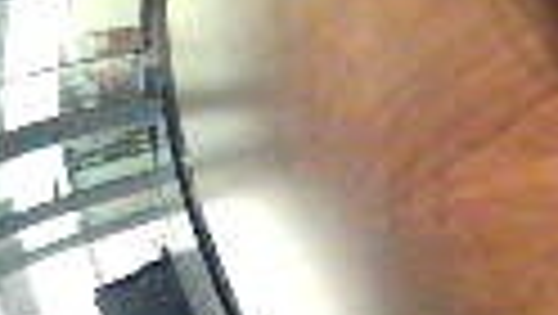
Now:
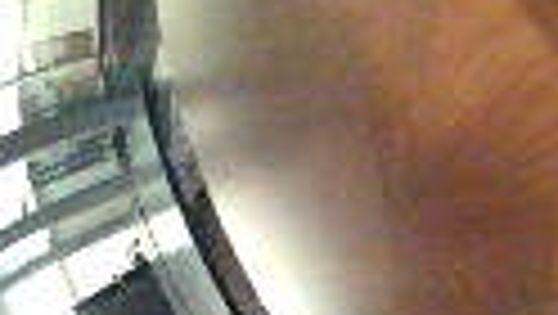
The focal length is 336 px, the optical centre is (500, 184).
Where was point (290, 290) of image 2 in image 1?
[257, 301]
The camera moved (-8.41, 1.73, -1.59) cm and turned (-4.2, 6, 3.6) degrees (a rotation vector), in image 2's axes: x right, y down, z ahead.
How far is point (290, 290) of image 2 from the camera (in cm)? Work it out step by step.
Match in image 1: (257, 301)
Lens distortion: too large to triangulate
Depth by eye ≈ 34.0 cm
